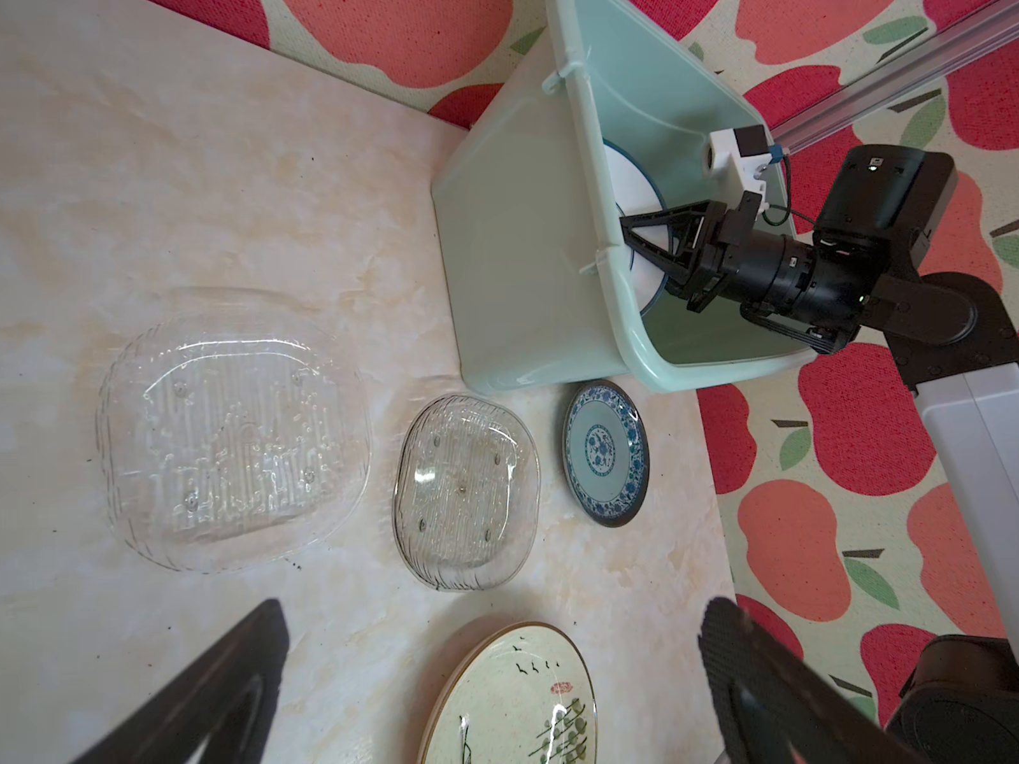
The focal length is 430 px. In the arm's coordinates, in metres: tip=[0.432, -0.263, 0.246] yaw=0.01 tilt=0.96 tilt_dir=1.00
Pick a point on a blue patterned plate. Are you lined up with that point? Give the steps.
Blue patterned plate: pixel (605, 433)
Spot straight below the gripper: (267, 550)
Error right in the picture ≈ 0.343 m
Error up in the picture ≈ 0.100 m
Picture right, in the arm's axes = (cos(yaw), sin(yaw)) = (cos(0.01), sin(0.01)) = (1.000, 0.010)
Picture up, in the arm's axes = (-sin(yaw), cos(yaw)) = (-0.010, 1.000)
Move = error right × picture right + error up × picture up = 0.343 × (1.000, 0.010) + 0.100 × (-0.010, 1.000) = (0.342, 0.103) m
Goal = tip + move = (0.432, -0.263) + (0.342, 0.103) = (0.774, -0.160) m
Length of the move = √(0.342² + 0.103²) = 0.357 m
Lined up (within 0.02 m)? 0.357 ≥ 0.02, so no
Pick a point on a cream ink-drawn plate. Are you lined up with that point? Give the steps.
Cream ink-drawn plate: pixel (516, 704)
Spot straight below the gripper: (267, 550)
Error right in the picture ≈ 0.205 m
Error up in the picture ≈ -0.125 m
Picture right, in the arm's axes = (cos(yaw), sin(yaw)) = (cos(0.01), sin(0.01)) = (1.000, 0.010)
Picture up, in the arm's axes = (-sin(yaw), cos(yaw)) = (-0.010, 1.000)
Move = error right × picture right + error up × picture up = 0.205 × (1.000, 0.010) + (-0.125) × (-0.010, 1.000) = (0.206, -0.123) m
Goal = tip + move = (0.432, -0.263) + (0.206, -0.123) = (0.638, -0.386) m
Length of the move = √(0.206² + (-0.123)²) = 0.240 m
Lined up (within 0.02 m)? 0.240 ≥ 0.02, so no
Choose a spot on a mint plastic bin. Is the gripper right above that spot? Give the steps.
Mint plastic bin: pixel (550, 325)
Spot straight below the gripper: (267, 550)
Error right in the picture ≈ 0.128 m
Error up in the picture ≈ 0.132 m
Picture right, in the arm's axes = (cos(yaw), sin(yaw)) = (cos(0.01), sin(0.01)) = (1.000, 0.010)
Picture up, in the arm's axes = (-sin(yaw), cos(yaw)) = (-0.010, 1.000)
Move = error right × picture right + error up × picture up = 0.128 × (1.000, 0.010) + 0.132 × (-0.010, 1.000) = (0.127, 0.133) m
Goal = tip + move = (0.432, -0.263) + (0.127, 0.133) = (0.559, -0.130) m
Length of the move = √(0.127² + 0.133²) = 0.184 m
Lined up (within 0.02 m)? 0.184 ≥ 0.02, so no
